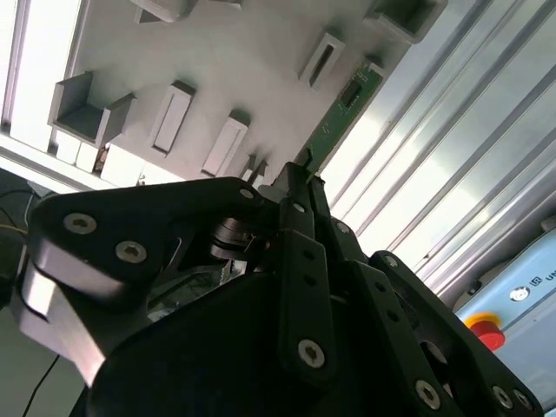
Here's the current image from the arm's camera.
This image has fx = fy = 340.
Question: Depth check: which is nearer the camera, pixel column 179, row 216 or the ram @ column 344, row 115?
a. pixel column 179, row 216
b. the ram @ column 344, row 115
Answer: a

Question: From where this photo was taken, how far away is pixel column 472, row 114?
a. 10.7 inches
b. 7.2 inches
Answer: a

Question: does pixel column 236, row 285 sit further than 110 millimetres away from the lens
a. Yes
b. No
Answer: b

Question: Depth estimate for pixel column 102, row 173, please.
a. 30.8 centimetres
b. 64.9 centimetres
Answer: a

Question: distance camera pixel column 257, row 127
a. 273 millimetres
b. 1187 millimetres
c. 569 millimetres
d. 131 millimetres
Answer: a

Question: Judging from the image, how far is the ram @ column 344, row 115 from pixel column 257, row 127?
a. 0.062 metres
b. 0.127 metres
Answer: b

